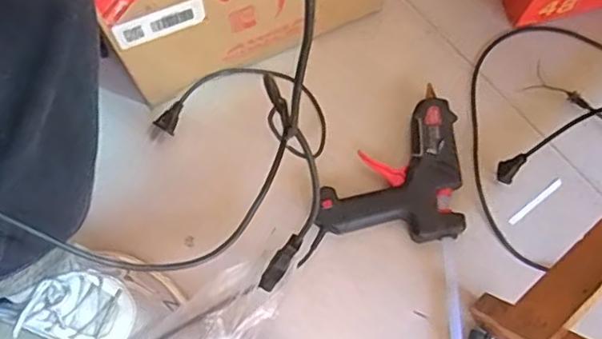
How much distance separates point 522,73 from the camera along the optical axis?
2.379ft

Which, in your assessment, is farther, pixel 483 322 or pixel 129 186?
pixel 129 186

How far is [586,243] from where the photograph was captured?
58.0 cm

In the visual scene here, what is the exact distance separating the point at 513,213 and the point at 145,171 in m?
0.420

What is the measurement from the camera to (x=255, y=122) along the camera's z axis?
70.5 cm

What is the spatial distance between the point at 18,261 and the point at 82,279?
81 millimetres

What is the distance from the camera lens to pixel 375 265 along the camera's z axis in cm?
65.6

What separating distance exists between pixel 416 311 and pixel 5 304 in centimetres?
39.5

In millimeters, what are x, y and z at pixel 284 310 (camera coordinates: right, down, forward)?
(-17, 148, 638)

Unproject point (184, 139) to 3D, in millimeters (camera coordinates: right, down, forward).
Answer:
(-137, -35, 714)

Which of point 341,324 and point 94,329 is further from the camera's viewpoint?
point 341,324

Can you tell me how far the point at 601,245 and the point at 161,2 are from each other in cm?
46.6

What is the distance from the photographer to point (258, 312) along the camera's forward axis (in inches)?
21.51

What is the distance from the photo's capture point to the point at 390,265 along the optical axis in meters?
0.654

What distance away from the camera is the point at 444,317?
632 millimetres

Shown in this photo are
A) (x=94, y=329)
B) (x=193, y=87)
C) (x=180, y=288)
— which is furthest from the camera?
(x=193, y=87)

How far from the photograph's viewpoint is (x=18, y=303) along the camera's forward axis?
1.715ft

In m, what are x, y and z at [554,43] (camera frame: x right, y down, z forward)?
(0.306, -0.152, 0.735)

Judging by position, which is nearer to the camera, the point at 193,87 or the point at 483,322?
the point at 483,322

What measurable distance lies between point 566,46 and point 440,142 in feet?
0.706

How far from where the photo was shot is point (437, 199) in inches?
25.82

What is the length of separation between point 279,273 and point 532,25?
44.4cm

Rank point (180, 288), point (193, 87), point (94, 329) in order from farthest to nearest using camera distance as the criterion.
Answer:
point (193, 87) → point (180, 288) → point (94, 329)
